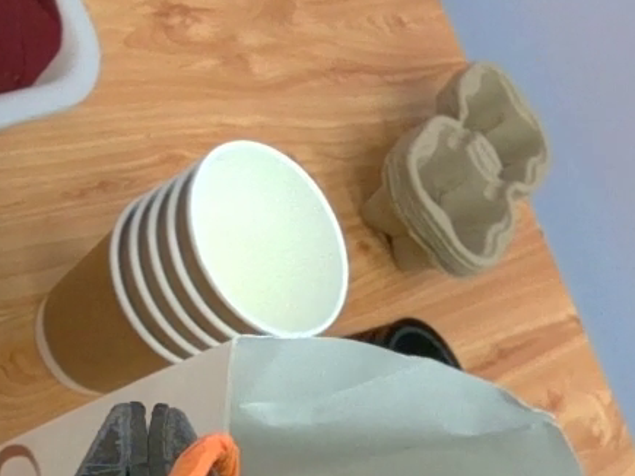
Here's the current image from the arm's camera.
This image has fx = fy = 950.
**Quick one: the surface at (x=358, y=327) or the surface at (x=610, y=371), which is farther out from the camera? Tell me briefly.**
The surface at (x=610, y=371), by depth.

**Quick one: the surface at (x=229, y=35) or the surface at (x=130, y=148), which is farther out from the camera? Tell me briefly.**
The surface at (x=229, y=35), by depth.

**dist the surface at (x=130, y=148) to the surface at (x=483, y=32) in m? Tell me briefly.**
Somewhere around 0.511m.

**What's the distance to the surface at (x=483, y=32) from the camera position in m? Tell me briefly.**
Close to 0.978m.

**Tell me if the surface at (x=603, y=121) is beyond 0.66m from the camera. Write 1 for yes and 0 for no.**
1

**What is the depth value of the surface at (x=593, y=168) in m? Tell me briefly.**
Close to 0.927m.

**distance from the surface at (x=603, y=121) to the surface at (x=229, y=35) in m? Tell me briefly.**
Roughly 0.397m in a straight line.

